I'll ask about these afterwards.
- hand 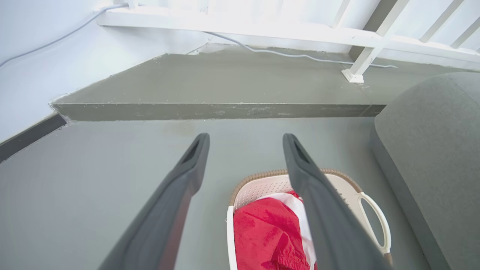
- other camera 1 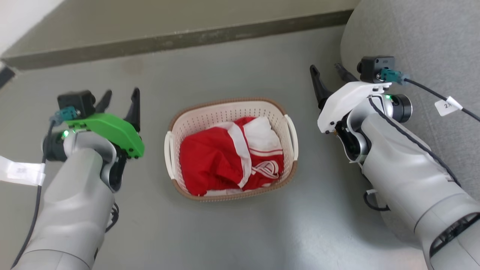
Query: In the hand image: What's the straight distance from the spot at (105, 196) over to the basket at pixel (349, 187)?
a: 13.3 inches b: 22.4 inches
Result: b
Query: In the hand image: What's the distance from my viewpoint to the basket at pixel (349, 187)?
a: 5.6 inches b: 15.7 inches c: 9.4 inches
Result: b
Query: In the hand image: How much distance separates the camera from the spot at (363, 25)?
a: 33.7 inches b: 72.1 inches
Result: a
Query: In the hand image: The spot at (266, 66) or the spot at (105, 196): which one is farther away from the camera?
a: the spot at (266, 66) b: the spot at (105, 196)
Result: a
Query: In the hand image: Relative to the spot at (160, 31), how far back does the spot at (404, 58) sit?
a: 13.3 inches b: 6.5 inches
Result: a
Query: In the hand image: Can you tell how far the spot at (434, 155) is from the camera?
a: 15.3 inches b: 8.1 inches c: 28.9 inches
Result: a
